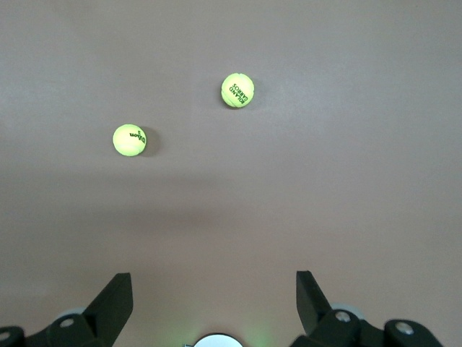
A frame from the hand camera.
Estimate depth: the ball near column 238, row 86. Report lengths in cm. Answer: It's roughly 56.3 centimeters from the lens.
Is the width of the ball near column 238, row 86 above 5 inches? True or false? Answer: false
